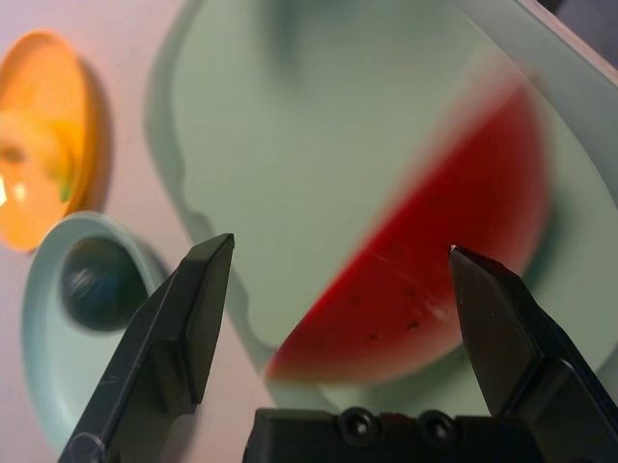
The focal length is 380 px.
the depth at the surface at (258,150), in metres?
0.243 m

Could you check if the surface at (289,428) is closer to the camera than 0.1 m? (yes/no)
Yes

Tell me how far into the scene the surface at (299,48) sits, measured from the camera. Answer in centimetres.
22.8 cm

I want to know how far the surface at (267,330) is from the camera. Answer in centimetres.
23.4 cm

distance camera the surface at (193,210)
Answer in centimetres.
27.4 cm

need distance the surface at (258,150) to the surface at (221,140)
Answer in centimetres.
3.5 cm

